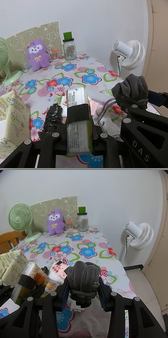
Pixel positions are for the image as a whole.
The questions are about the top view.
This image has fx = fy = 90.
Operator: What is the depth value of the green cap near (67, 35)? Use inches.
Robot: 19.7 inches
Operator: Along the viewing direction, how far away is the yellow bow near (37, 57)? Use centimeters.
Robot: 49.9 centimeters
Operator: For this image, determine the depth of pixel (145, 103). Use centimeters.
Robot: 10.6 centimeters
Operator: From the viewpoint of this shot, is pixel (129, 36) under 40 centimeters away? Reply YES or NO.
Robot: NO
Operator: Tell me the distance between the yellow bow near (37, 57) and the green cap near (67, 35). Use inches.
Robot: 9.0 inches
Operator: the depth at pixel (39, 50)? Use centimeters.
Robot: 50.8 centimeters
